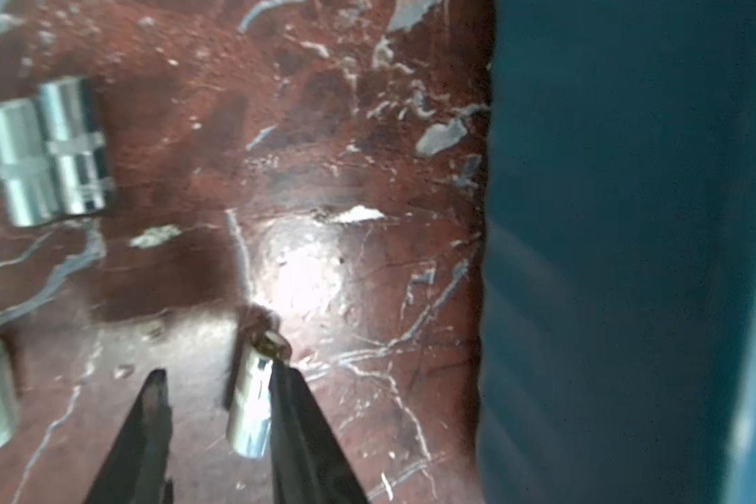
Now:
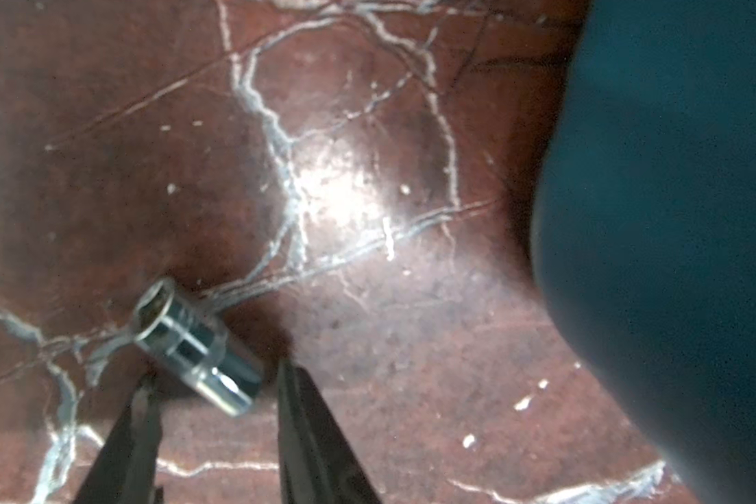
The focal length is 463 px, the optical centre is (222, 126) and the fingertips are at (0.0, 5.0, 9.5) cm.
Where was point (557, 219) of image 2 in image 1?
[492, 474]
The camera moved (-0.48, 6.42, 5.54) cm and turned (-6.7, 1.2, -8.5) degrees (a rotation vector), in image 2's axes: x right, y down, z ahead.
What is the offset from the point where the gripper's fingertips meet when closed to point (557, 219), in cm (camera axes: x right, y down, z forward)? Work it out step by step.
Match in image 1: (492, 474)
Lens distortion: small, but non-square pixels can throw off triangulation
Depth by eye: about 7.6 cm
Right of the camera = (x - centre x) * depth / focal length = (557 - 222) * 7.6 / 463 = 5.5 cm
Down from the camera = (y - centre y) * depth / focal length = (219 - 126) * 7.6 / 463 = 1.5 cm
From the fingertips = (right, down, depth) - fingertips = (5.5, 1.5, 7.6) - (0.0, 5.0, 9.5) = (5.5, -3.5, -1.9) cm
Between the fingers? no
